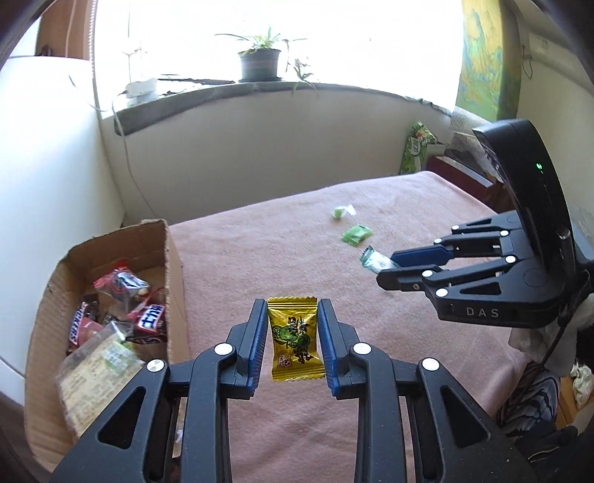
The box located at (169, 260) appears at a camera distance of 7.0 inches.
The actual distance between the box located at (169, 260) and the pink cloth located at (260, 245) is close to 4.9 inches.
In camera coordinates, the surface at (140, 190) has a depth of 22.3 inches.
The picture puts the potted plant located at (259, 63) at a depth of 20.4 inches.
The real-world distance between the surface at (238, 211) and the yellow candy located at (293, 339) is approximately 10.5 inches.
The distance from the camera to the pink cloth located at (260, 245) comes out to 11.2 inches.
